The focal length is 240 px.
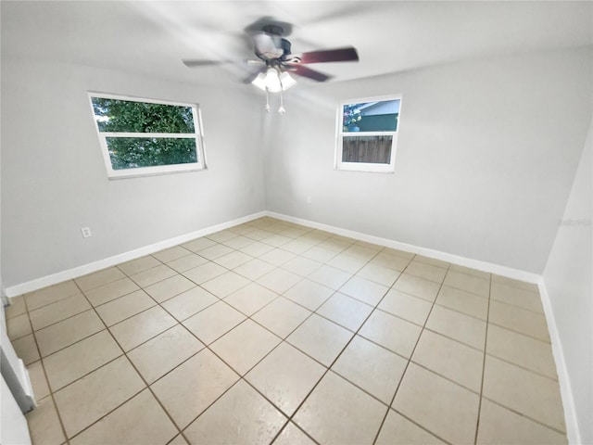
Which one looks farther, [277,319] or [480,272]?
[480,272]

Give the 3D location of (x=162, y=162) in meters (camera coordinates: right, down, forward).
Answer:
(-1.82, -0.81, 3.27)

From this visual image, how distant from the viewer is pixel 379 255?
3.12 m

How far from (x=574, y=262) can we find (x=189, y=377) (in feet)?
9.09

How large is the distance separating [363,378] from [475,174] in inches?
92.4

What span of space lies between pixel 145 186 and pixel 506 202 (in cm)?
411

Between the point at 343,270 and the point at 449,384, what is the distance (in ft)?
4.71

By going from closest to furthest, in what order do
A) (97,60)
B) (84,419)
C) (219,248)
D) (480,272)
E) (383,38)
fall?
1. (84,419)
2. (383,38)
3. (97,60)
4. (480,272)
5. (219,248)

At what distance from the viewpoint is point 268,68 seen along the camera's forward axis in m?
1.95

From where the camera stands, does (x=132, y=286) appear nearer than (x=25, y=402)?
No

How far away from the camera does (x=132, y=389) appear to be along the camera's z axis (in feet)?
4.73

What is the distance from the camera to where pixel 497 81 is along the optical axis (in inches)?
90.0

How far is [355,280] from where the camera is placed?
101 inches

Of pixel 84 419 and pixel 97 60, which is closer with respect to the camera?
pixel 84 419

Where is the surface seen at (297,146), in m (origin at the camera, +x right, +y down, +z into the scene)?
(0.02, -1.24, 3.91)

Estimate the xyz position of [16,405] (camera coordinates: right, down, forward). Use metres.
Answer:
(-1.38, 0.90, 1.19)

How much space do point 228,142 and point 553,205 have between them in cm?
400

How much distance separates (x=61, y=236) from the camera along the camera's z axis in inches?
99.5

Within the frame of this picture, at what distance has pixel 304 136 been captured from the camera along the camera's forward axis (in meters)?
3.79

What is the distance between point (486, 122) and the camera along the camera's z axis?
2.40 meters

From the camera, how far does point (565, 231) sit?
6.88 feet

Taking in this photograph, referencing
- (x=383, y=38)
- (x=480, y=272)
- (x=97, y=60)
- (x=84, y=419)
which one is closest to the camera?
(x=84, y=419)

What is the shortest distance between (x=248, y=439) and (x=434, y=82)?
3405 millimetres
